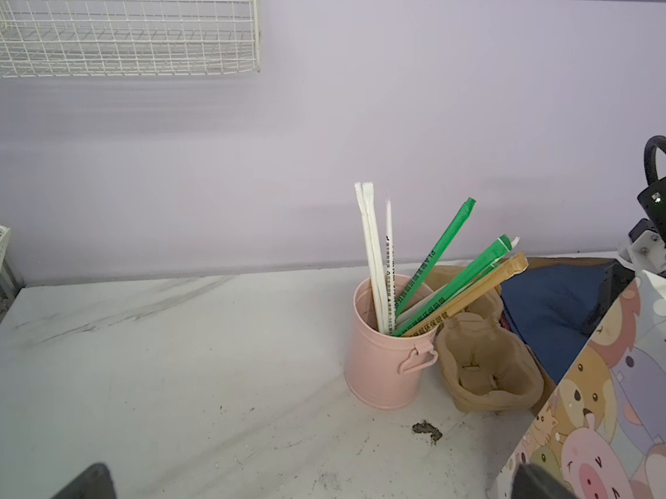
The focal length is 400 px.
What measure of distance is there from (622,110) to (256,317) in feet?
1.962

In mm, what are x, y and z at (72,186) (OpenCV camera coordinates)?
(-355, -80, 529)

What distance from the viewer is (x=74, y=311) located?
53.5cm

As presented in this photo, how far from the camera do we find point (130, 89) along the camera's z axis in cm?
47.7

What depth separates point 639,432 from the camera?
21.9cm

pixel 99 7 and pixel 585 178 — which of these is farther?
pixel 585 178

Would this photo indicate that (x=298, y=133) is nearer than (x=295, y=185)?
Yes

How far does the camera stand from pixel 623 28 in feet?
1.755

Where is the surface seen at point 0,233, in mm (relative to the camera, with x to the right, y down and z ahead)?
(-311, -14, 359)

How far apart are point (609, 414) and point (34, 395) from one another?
0.545 metres

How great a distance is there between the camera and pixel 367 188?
438 millimetres

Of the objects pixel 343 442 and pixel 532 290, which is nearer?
pixel 343 442

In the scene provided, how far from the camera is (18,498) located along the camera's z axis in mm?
355

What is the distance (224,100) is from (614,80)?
53.3 cm

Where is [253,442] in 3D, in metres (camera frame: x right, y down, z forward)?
(-0.085, 0.192, 0.413)

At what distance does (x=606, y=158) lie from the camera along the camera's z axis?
0.647 metres

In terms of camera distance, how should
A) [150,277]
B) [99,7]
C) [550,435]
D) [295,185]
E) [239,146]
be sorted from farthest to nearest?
[150,277] → [295,185] → [239,146] → [99,7] → [550,435]

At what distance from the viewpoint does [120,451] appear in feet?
1.300

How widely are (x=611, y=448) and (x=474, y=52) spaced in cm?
44.3

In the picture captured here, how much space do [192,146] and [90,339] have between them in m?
0.270

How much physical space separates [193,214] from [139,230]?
0.276 feet

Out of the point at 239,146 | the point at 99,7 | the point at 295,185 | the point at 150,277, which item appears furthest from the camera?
the point at 150,277

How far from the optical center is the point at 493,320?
50.0 cm
